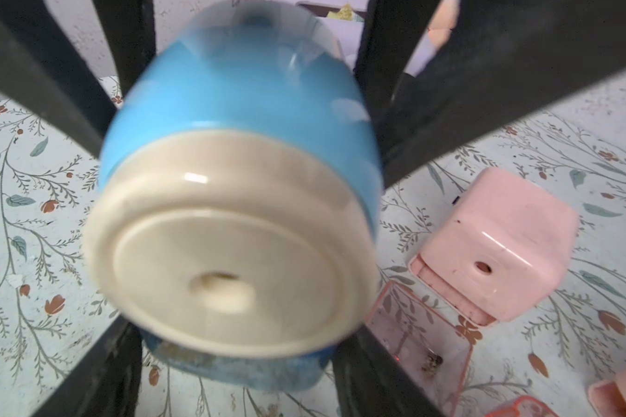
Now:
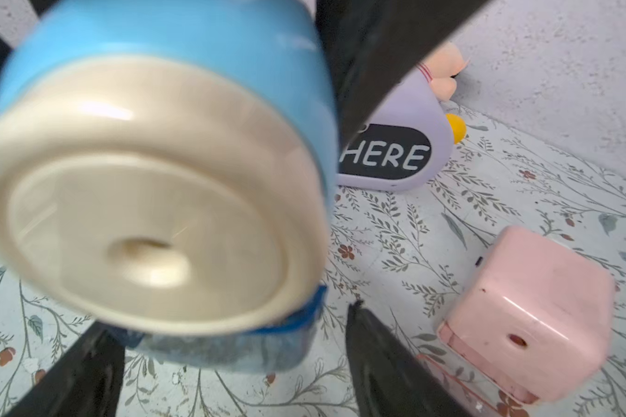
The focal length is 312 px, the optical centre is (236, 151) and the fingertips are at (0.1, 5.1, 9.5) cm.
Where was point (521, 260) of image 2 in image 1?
[497, 196]
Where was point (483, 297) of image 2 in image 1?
[457, 228]
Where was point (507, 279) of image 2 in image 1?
[482, 213]
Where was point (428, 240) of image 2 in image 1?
[408, 185]
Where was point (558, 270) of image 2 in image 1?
[530, 206]
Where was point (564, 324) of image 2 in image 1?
[529, 252]
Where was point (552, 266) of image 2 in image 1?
[525, 202]
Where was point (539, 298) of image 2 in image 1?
[510, 229]
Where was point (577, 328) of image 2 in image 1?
[540, 255]
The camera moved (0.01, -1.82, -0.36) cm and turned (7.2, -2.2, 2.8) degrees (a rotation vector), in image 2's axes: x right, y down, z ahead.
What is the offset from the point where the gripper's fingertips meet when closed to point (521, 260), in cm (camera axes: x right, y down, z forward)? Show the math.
Match in image 1: (497, 196)
Lens distortion: small, but non-square pixels can throw off triangulation
Depth by eye ≈ 17.7 cm
Right of the camera ≈ 16.2 cm
Down from the camera ≈ 5.8 cm
From the fingertips = (right, down, depth) − fingertips = (16.2, 5.8, 17.7) − (0.1, 5.1, 9.5) = (16.1, 0.7, 8.2) cm
Would the fingertips close on that exact spot? no
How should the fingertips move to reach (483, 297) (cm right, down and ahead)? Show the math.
Match in image 1: (457, 228)
Lens distortion: small, but non-square pixels can throw off triangulation
Depth by eye ≈ 17.1 cm
Right of the camera ≈ 13.5 cm
Down from the camera ≈ 7.5 cm
From the fingertips = (right, down, depth) − fingertips = (13.5, 7.5, 17.1) − (0.1, 5.1, 9.5) = (13.4, 2.4, 7.6) cm
Would the fingertips close on that exact spot? no
